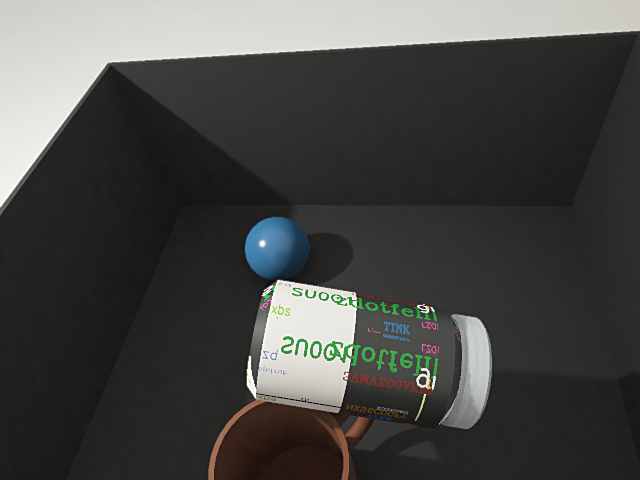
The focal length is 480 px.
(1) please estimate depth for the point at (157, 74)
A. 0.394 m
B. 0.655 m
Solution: A.
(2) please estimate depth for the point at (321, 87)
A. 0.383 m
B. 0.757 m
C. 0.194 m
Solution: A.
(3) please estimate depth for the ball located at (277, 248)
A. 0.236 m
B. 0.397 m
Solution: B.
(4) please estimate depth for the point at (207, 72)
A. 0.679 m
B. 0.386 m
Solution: B.
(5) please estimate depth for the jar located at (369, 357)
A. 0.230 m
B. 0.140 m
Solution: A.
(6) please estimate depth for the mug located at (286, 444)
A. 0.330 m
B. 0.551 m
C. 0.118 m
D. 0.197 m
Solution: A.
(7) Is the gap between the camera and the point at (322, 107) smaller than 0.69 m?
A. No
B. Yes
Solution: B.
